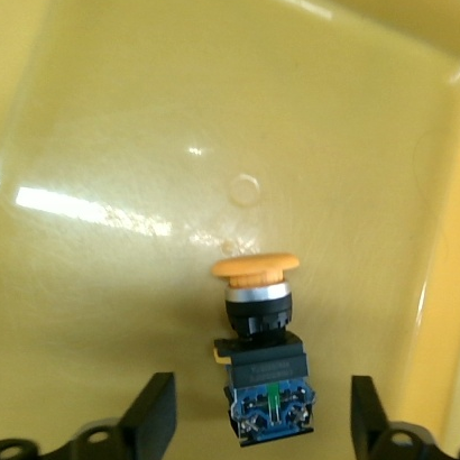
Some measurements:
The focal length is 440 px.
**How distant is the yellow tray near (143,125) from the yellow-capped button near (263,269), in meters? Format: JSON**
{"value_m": 0.090}

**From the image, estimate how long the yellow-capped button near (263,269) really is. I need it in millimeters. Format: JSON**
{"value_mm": 36}

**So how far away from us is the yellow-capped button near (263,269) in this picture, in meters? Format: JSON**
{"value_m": 0.187}

